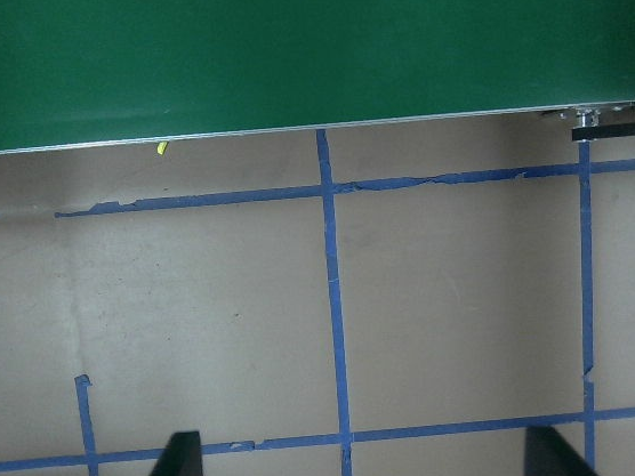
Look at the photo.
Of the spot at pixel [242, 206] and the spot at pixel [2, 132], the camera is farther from the spot at pixel [242, 206].
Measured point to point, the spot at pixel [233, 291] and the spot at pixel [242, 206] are 8.1 centimeters apart.
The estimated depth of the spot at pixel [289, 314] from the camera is 50.1 centimeters.
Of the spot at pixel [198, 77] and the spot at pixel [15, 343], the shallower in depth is the spot at pixel [198, 77].
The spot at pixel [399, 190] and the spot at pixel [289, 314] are 15.6 centimeters apart.
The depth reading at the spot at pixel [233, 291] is 49.8 centimeters.
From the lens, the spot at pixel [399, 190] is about 49.1 centimeters away.
